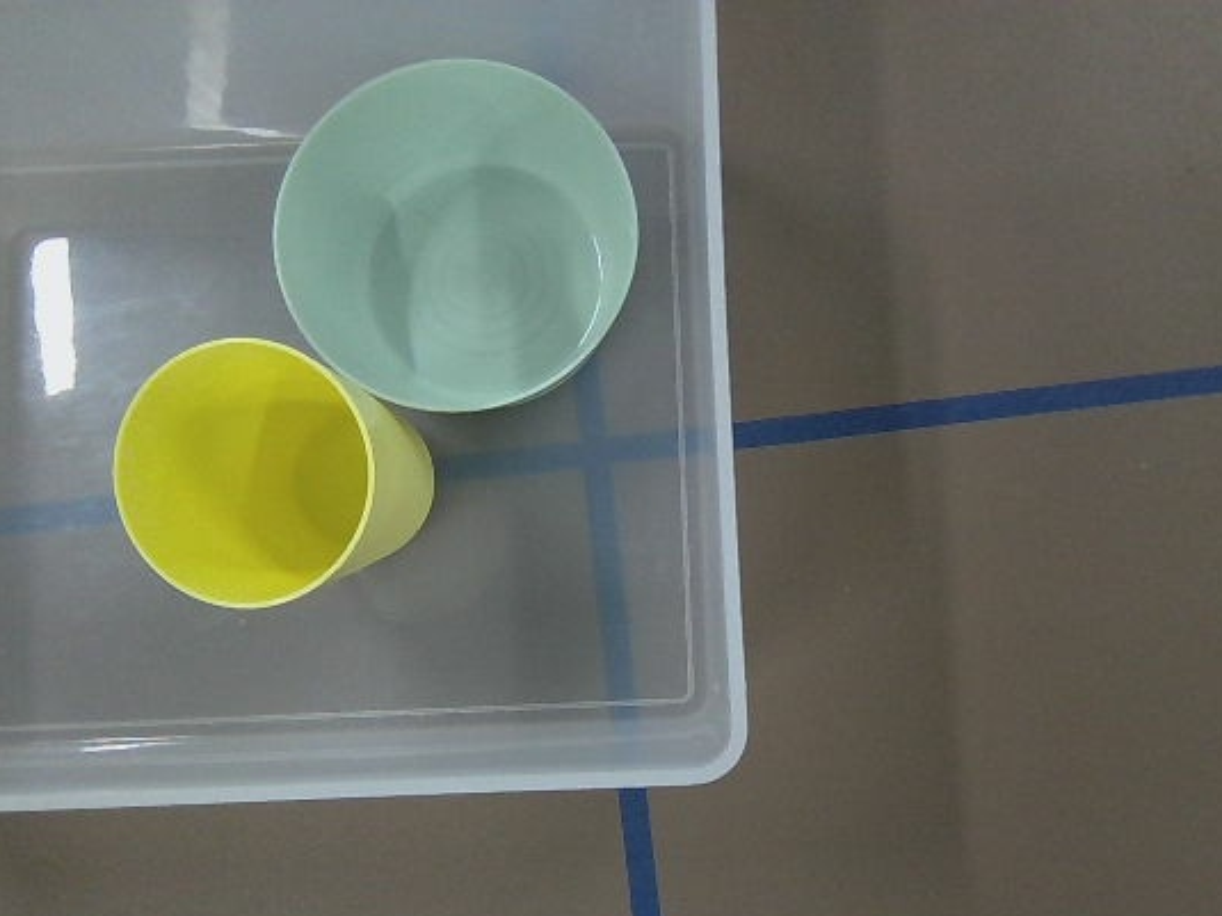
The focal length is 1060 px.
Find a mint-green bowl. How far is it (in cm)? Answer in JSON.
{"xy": [457, 218], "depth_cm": 39.4}
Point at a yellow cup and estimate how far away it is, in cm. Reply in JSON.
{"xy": [270, 478], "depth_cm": 37.2}
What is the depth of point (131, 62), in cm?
39.7
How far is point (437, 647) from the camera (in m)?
0.38
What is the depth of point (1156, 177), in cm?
40.1
